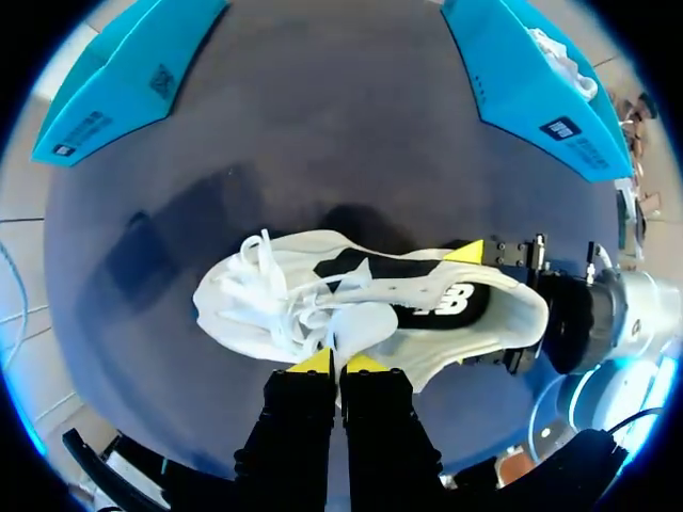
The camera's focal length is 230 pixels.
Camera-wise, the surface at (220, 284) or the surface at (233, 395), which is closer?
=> the surface at (220, 284)
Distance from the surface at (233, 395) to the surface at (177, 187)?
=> 25.9 centimeters
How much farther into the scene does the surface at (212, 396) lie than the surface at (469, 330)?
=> 4.5 centimeters
